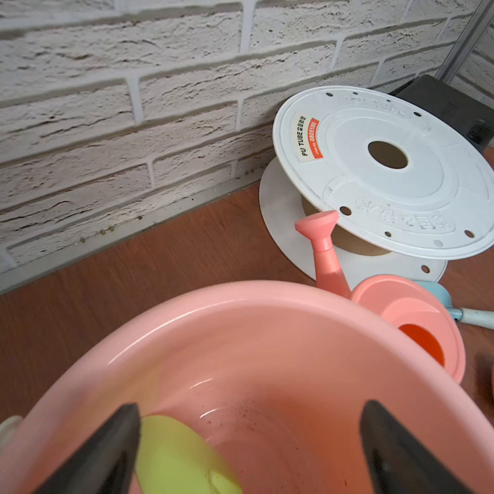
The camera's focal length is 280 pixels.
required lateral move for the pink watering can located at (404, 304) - Right
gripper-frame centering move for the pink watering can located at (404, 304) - 126 millimetres to the right; 49 millimetres down
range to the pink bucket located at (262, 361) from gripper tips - 83 millimetres
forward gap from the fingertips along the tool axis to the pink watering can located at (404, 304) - 124 millimetres
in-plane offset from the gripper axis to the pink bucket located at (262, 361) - 7 millimetres to the right; 49 millimetres down
